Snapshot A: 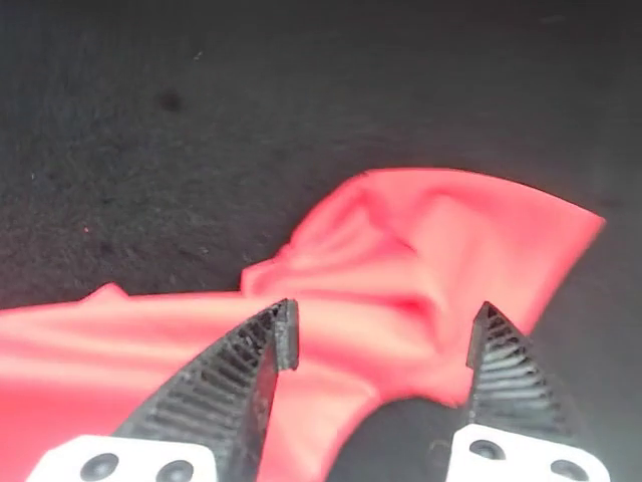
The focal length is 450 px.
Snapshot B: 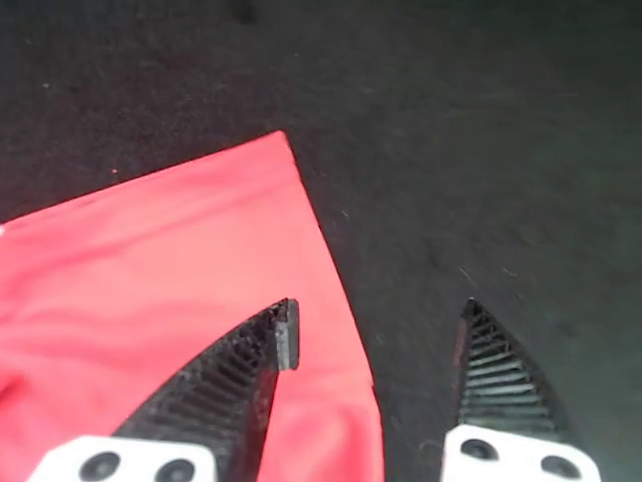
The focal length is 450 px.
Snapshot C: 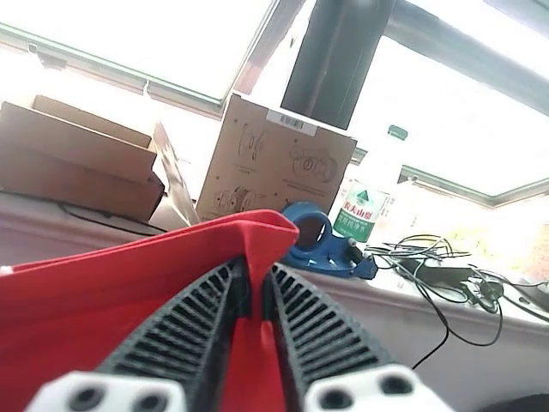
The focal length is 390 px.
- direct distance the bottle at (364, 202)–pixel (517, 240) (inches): 29.9
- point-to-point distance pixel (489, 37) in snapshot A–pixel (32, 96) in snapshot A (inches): 9.1
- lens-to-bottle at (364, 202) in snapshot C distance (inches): 22.9
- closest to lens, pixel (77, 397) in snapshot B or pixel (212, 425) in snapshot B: pixel (212, 425) in snapshot B
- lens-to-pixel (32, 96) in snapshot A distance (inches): 9.1
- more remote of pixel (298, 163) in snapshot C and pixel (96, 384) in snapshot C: pixel (298, 163) in snapshot C
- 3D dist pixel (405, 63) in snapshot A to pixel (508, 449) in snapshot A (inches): 7.8
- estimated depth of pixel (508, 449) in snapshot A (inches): 3.0
